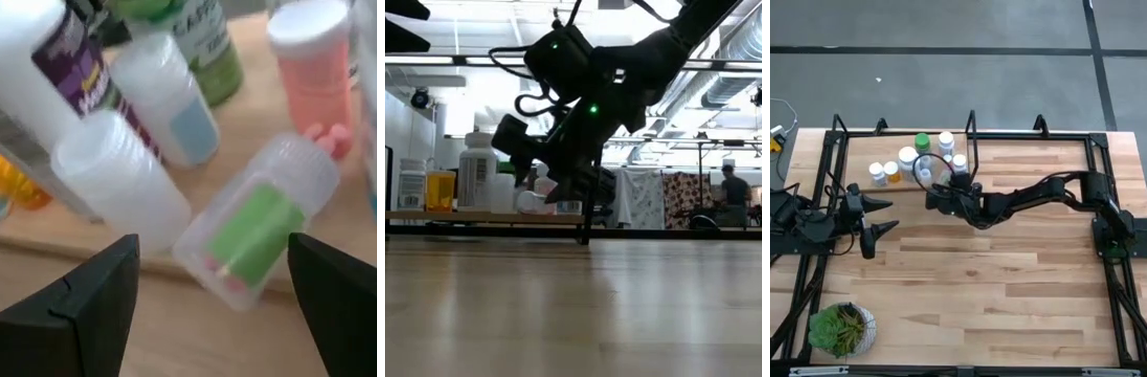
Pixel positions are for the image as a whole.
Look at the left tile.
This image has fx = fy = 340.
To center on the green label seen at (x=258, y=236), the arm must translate right.
